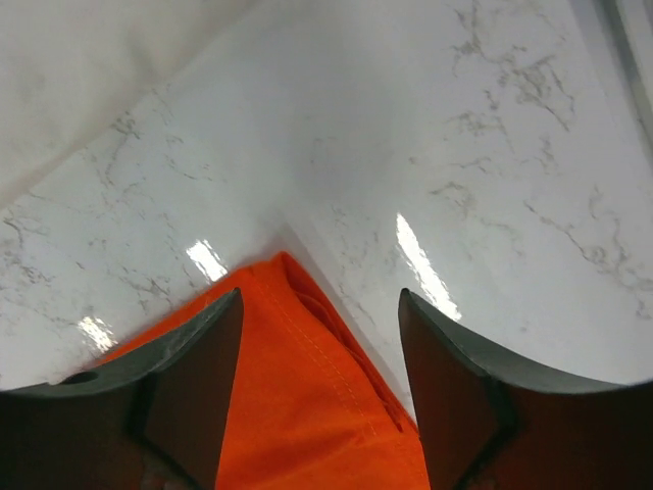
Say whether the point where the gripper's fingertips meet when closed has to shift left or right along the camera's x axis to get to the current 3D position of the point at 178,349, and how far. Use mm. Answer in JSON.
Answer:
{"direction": "left", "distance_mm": 32}

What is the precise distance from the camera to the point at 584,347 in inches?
7.87

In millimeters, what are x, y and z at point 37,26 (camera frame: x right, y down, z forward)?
(-105, -80, 144)

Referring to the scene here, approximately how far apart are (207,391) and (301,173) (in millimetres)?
99

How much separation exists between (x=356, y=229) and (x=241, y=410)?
115 mm

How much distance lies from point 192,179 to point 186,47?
0.052 meters

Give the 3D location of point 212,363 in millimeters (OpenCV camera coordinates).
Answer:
(-31, 33, 111)

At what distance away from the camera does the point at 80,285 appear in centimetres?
18.9

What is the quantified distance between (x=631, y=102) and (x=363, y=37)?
11.5 cm

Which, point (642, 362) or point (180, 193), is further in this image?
point (642, 362)

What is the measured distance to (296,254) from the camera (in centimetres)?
18.4

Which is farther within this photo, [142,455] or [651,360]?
[651,360]

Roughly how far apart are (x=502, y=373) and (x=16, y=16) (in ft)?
0.631

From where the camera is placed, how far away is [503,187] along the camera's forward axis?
0.174 meters

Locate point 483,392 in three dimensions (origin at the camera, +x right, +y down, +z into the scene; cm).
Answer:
(2.9, 2.7, 7.3)

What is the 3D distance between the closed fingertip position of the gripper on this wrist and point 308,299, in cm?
4.0

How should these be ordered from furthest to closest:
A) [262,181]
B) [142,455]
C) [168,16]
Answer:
[262,181], [168,16], [142,455]

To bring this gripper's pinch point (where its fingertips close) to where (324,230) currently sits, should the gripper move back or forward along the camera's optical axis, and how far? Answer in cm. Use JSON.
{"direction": "forward", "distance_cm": 3.1}

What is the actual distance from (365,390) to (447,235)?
3.50 inches

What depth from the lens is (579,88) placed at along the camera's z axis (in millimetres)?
161

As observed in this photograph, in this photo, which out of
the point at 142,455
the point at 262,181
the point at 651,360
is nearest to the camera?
the point at 142,455

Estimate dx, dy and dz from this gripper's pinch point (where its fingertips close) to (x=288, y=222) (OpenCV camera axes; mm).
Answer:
(-14, -31, 30)

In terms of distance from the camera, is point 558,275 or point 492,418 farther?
point 558,275

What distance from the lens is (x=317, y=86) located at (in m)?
0.161

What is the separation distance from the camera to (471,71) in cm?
15.9

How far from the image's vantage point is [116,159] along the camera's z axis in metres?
0.170

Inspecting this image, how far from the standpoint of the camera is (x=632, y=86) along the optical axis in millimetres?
162
